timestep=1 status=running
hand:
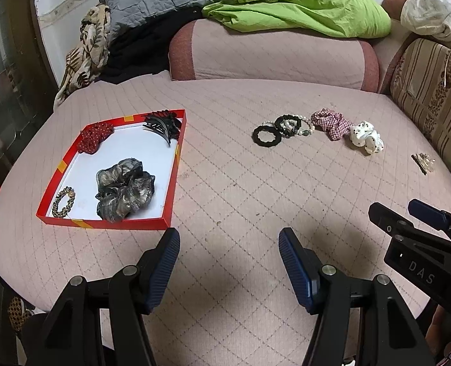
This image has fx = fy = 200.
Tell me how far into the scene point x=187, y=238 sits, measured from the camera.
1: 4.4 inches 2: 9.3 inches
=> 2: 9.3 inches
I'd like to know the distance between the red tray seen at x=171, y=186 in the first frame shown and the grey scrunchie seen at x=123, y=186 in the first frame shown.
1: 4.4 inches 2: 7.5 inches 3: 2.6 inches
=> 3: 2.6 inches
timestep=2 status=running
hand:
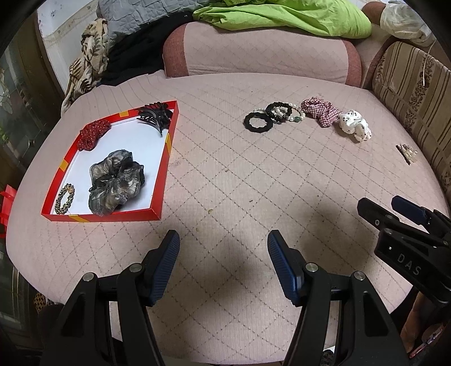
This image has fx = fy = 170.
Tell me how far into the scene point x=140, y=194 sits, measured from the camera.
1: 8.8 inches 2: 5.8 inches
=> 1: 8.8 inches
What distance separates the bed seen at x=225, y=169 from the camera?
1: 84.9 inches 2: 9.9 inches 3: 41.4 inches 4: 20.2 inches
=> 2: 9.9 inches
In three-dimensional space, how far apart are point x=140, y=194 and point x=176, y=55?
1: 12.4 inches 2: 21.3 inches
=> 2: 21.3 inches
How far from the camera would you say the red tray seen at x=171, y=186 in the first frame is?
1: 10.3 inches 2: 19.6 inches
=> 1: 10.3 inches
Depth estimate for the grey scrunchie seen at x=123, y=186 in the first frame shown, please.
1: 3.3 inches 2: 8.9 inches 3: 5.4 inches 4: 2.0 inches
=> 2: 8.9 inches
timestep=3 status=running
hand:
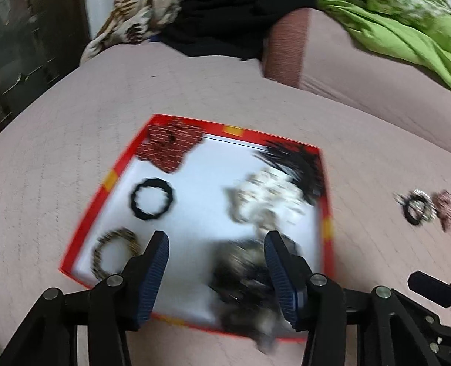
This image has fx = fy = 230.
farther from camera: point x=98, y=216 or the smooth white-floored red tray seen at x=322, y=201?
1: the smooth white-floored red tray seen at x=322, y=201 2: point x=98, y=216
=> 1: the smooth white-floored red tray seen at x=322, y=201
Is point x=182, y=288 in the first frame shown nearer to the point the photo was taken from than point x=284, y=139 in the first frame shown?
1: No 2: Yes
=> 2: Yes
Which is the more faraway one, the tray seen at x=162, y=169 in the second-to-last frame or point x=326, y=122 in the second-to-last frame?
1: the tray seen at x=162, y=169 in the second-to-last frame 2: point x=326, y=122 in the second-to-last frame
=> 2: point x=326, y=122 in the second-to-last frame
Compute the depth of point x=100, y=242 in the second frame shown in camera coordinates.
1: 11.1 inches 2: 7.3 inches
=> 2: 7.3 inches
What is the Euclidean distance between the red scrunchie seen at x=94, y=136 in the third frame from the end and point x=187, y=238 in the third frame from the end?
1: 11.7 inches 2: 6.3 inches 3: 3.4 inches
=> 1: 11.7 inches
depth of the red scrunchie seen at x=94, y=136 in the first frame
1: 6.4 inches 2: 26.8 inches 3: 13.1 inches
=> 3: 13.1 inches
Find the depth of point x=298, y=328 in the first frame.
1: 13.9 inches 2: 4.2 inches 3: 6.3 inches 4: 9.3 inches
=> 3: 6.3 inches
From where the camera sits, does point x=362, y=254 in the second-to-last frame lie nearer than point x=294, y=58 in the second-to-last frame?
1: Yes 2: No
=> 1: Yes
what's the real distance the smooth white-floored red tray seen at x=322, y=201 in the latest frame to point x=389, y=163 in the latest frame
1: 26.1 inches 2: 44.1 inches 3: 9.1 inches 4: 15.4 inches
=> 3: 9.1 inches
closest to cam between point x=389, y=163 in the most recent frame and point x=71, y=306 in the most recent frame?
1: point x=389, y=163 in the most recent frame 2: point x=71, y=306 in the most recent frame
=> 2: point x=71, y=306 in the most recent frame
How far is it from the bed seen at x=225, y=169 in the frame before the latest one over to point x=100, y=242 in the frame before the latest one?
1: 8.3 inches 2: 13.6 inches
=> 1: 8.3 inches
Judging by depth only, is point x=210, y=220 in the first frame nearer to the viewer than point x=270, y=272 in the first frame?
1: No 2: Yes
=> 1: No
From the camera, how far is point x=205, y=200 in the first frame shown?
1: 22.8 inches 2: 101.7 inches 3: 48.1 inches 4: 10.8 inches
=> 4: 10.8 inches
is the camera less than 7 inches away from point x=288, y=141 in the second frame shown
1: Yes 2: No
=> 2: No
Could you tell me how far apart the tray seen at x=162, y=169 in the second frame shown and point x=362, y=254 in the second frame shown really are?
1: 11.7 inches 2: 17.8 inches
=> 1: 11.7 inches
